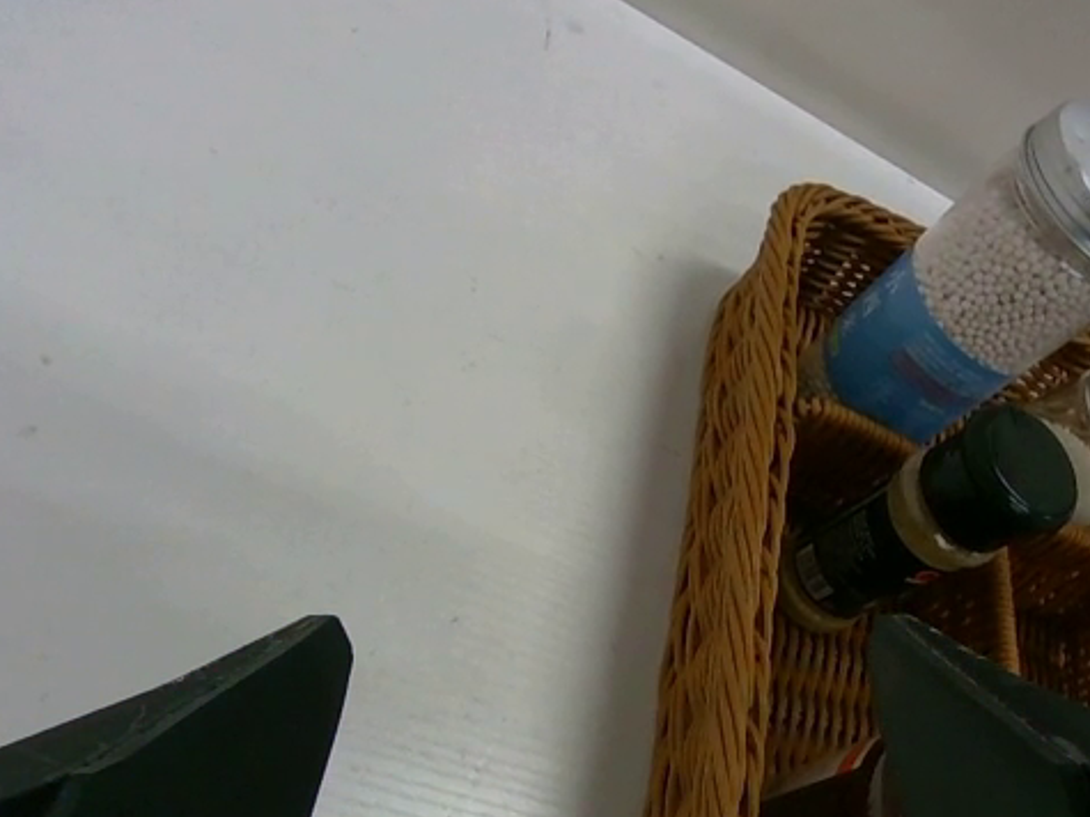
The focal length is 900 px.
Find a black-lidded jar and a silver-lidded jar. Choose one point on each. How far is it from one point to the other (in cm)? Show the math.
Black-lidded jar: at (994, 485), depth ≈ 24.6 cm
Silver-lidded jar: at (1079, 216), depth ≈ 25.2 cm
Gap in the image plane ≈ 8.1 cm
Depth gap = 25.2 − 24.6 = 0.6 cm
Total distance = √(gap in the image plane² + depth gap²) = √(8.1² + 0.6²) = 8.1 cm
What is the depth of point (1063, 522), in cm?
25.2
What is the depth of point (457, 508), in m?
0.297
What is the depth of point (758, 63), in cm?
51.4
